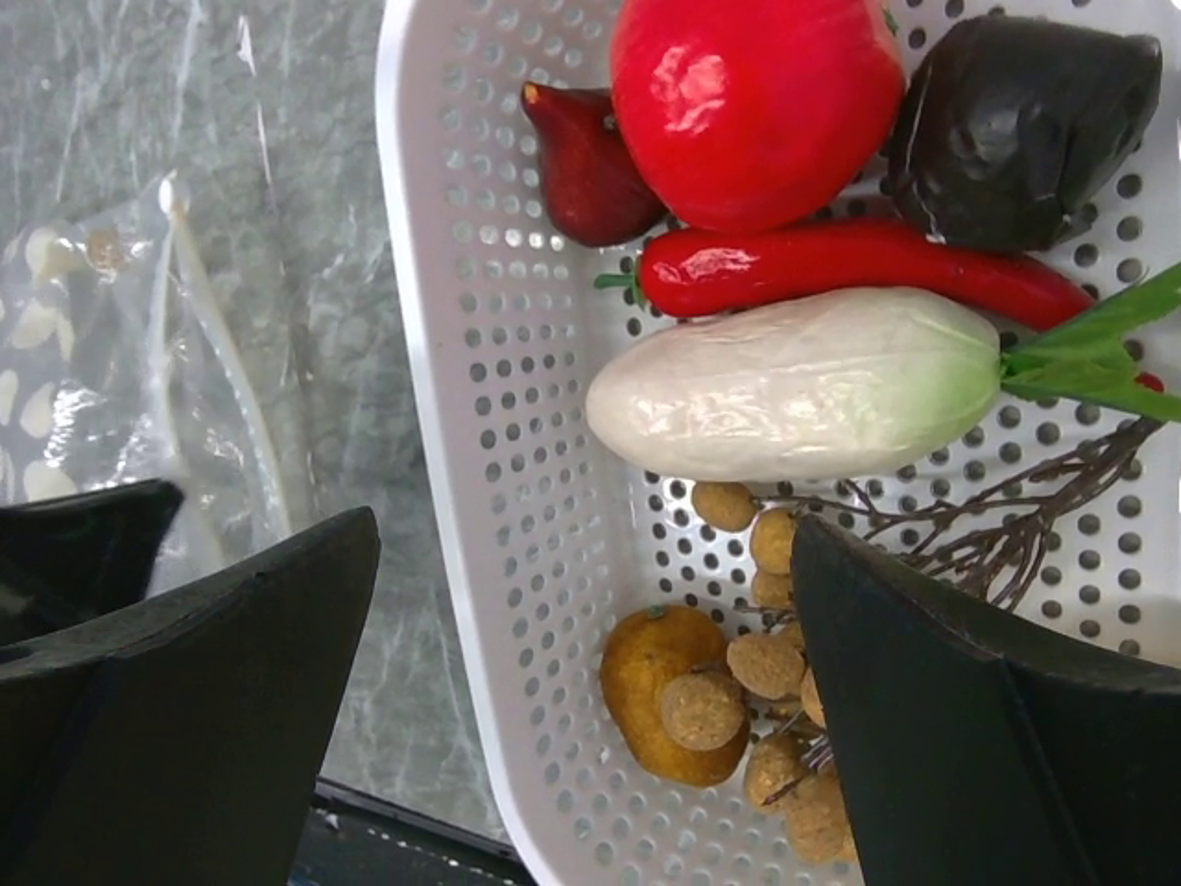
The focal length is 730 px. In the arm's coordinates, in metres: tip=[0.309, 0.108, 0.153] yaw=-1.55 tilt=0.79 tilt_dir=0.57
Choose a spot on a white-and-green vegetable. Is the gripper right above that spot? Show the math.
White-and-green vegetable: at (851, 383)
Going straight down, the gripper lands at: (722, 444)
Offset right in the picture ≈ 0.037 m
Offset up in the picture ≈ 0.022 m
Picture right, in the arm's axes = (cos(yaw), sin(yaw)) = (cos(-1.55), sin(-1.55)) = (0.021, -1.000)
Picture up, in the arm's axes = (-sin(yaw), cos(yaw)) = (1.000, 0.021)
Move = offset right × picture right + offset up × picture up = 0.037 × (0.021, -1.000) + 0.022 × (1.000, 0.021) = (0.023, -0.037) m
New position = tip + move = (0.309, 0.108) + (0.023, -0.037) = (0.332, 0.071) m
Distance to move = √(0.023² + (-0.037)²) = 0.044 m
Lined up (within 0.02 m)? 0.044 ≥ 0.02, so no
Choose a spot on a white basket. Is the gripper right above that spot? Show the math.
White basket: at (563, 539)
Going straight down, the gripper lands at: (722, 444)
Offset right in the picture ≈ -0.068 m
Offset up in the picture ≈ -0.049 m
Picture right, in the arm's axes = (cos(yaw), sin(yaw)) = (cos(-1.55), sin(-1.55)) = (0.021, -1.000)
Picture up, in the arm's axes = (-sin(yaw), cos(yaw)) = (1.000, 0.021)
Move = offset right × picture right + offset up × picture up = -0.068 × (0.021, -1.000) + (-0.049) × (1.000, 0.021) = (-0.050, 0.067) m
New position = tip + move = (0.309, 0.108) + (-0.050, 0.067) = (0.259, 0.175) m
Distance to move = √((-0.050)² + 0.067²) = 0.084 m
Lined up (within 0.02 m)? 0.084 ≥ 0.02, so no
